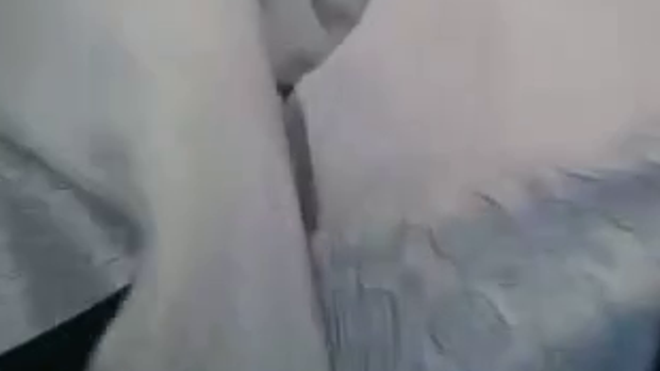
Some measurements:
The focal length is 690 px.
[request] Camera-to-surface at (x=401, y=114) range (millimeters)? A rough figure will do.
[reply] 88
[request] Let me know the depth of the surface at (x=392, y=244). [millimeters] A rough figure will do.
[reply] 83
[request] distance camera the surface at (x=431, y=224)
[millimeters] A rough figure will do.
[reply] 82
